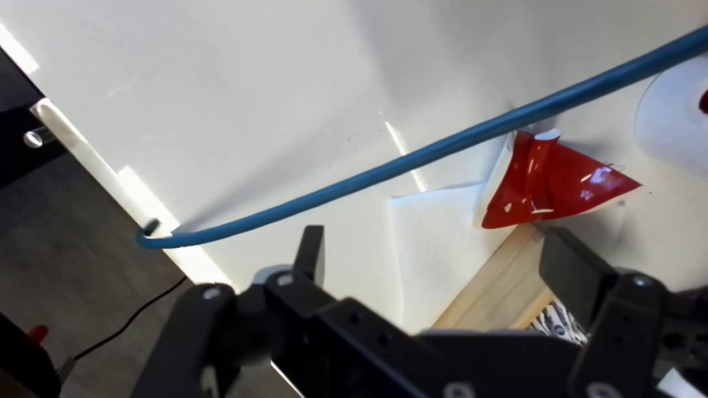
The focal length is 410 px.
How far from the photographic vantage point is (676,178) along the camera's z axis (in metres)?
0.31

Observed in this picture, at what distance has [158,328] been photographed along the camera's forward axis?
139.1 cm

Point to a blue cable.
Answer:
[387, 168]

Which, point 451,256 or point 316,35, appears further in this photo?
point 451,256

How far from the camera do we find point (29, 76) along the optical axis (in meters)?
0.22

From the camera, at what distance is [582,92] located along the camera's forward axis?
169 mm

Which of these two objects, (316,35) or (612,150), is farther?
(612,150)

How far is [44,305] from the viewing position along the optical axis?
129.4cm

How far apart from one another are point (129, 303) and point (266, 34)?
4.493 feet

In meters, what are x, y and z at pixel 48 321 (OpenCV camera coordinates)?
(-0.999, 0.393, 1.318)

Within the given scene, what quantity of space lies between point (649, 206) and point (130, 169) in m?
0.37

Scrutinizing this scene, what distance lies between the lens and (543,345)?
0.303ft

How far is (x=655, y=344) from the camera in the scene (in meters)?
0.08

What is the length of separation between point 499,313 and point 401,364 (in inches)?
9.50

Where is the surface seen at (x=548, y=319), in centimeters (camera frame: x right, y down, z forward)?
(12.7, 7.9, 26.9)

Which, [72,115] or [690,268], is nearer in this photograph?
[72,115]

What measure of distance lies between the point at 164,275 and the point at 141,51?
4.018 feet

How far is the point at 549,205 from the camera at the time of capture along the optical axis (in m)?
0.28
